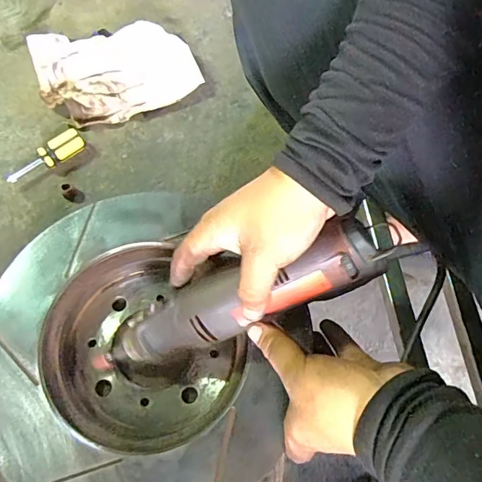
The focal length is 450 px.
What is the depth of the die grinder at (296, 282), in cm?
33.1
